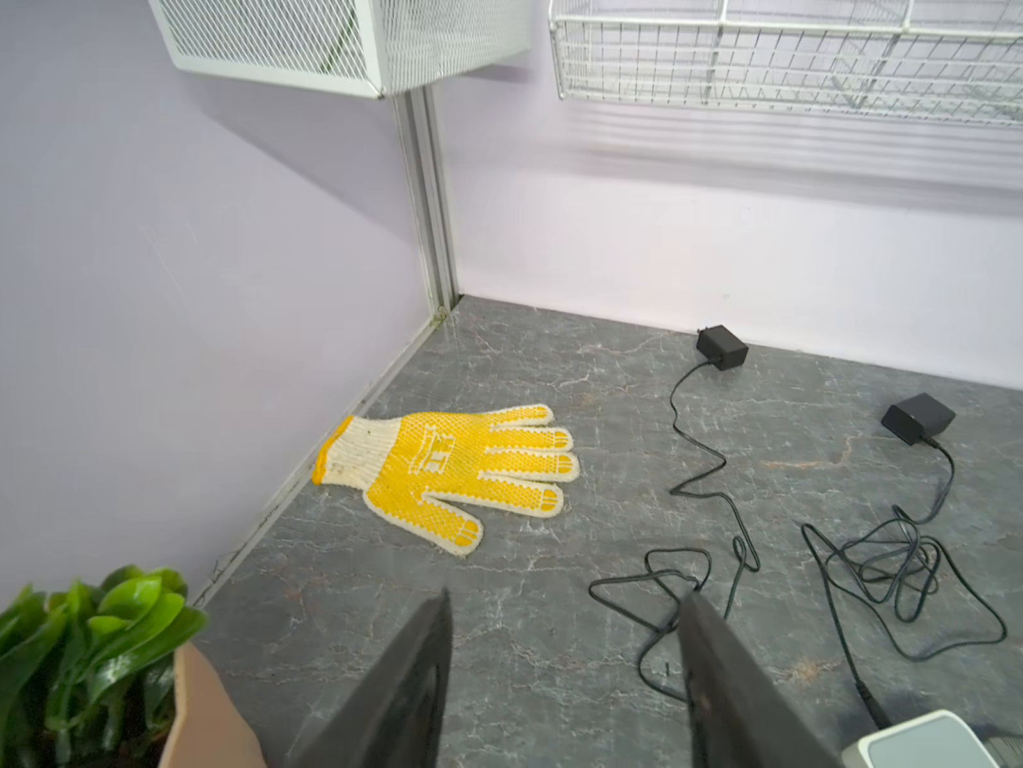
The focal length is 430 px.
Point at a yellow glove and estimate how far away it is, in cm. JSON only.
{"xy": [422, 459], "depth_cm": 40.2}
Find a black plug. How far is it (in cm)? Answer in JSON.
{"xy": [724, 350], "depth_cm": 50.1}
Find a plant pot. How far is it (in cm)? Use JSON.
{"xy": [213, 740], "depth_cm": 18.5}
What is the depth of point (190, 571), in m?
0.354
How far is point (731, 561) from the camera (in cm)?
34.1
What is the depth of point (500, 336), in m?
0.562
